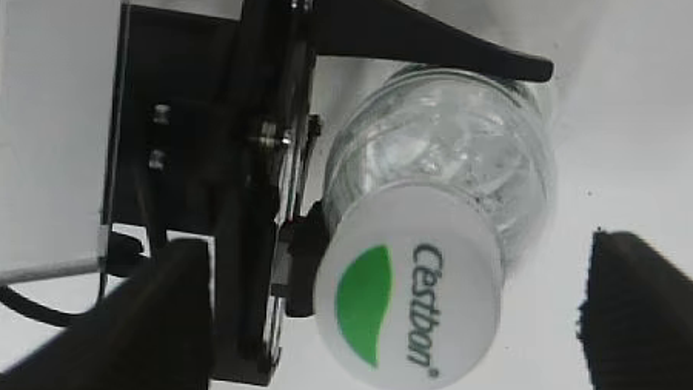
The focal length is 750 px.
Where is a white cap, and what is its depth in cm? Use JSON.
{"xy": [410, 278], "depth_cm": 12.9}
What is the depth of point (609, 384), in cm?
11.0
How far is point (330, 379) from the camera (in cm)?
35.1
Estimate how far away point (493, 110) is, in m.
0.207
